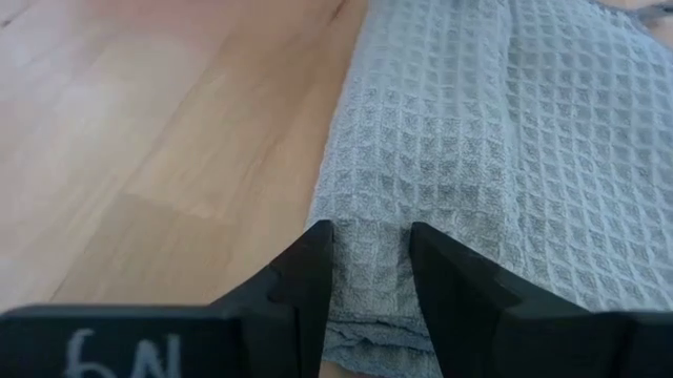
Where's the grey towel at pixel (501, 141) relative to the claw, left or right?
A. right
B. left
A
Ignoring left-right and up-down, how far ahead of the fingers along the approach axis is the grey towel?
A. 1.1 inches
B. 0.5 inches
A
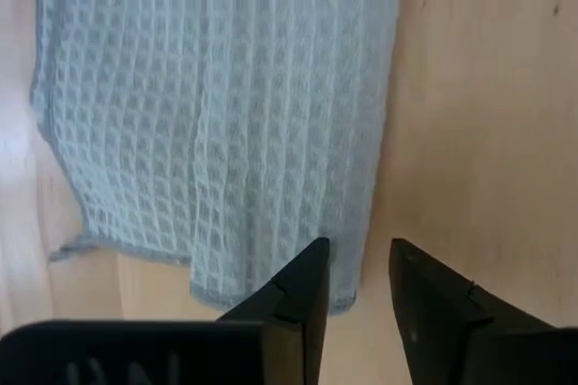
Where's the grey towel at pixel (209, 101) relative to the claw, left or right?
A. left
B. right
A
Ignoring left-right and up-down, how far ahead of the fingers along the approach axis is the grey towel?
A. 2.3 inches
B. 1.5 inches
B
